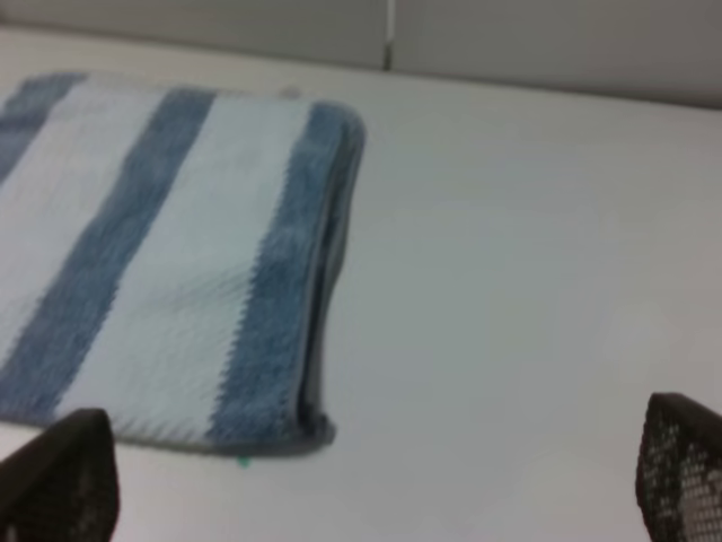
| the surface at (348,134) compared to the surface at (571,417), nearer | the surface at (571,417) |
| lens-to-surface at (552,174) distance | 0.571 metres |
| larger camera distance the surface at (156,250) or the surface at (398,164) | the surface at (398,164) |
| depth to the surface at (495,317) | 0.476 metres |
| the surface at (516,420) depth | 0.426 metres |
